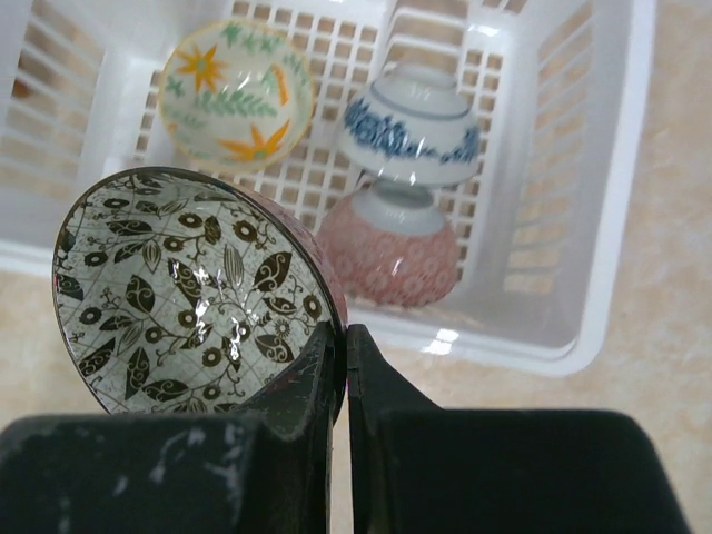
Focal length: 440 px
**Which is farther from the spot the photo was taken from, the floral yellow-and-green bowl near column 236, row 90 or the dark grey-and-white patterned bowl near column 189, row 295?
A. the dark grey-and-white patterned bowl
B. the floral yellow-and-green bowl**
B

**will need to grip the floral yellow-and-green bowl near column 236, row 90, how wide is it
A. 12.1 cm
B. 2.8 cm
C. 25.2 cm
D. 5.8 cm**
A

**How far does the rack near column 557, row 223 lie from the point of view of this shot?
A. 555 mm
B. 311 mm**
B

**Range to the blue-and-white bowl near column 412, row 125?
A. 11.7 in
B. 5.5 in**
A

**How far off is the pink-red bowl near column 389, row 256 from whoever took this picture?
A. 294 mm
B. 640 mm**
A

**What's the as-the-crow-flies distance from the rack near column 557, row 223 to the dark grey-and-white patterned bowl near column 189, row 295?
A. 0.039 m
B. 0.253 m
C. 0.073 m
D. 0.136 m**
B

